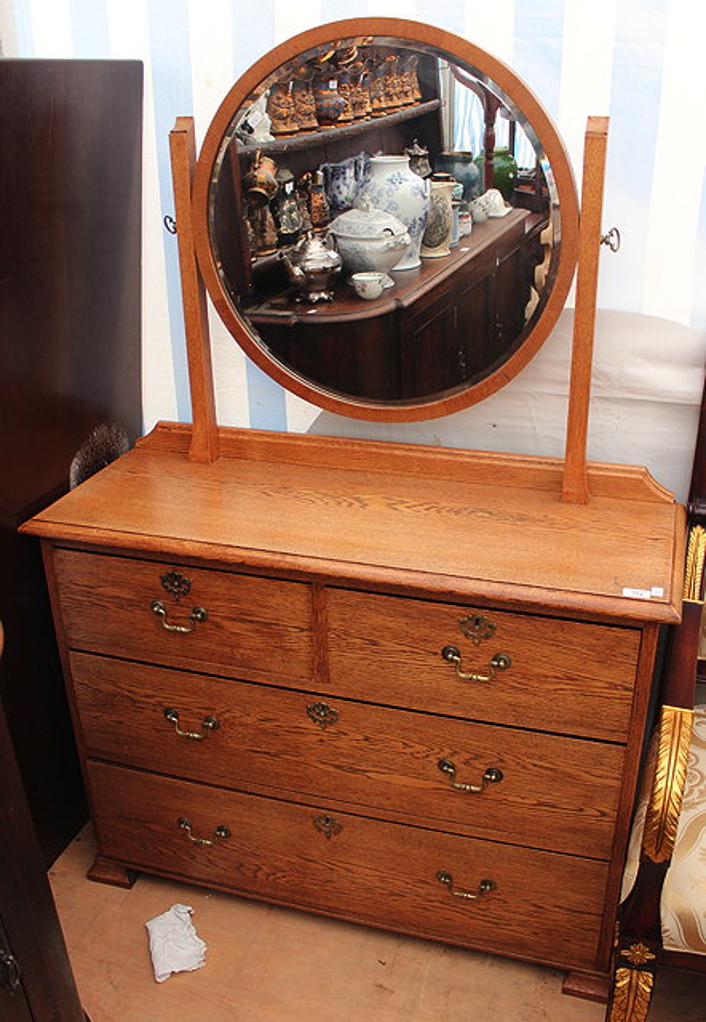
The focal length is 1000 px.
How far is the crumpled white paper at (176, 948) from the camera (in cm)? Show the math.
Edges: (171, 906), (194, 971)
Real span: about 13.7 cm
Apparent span = sqrt((194 - 171)^2 + (971 - 906)^2) = 69 px
Depth = focal length * real span / apparent span = 1000 * 13.7 / 69 = 198.6 cm
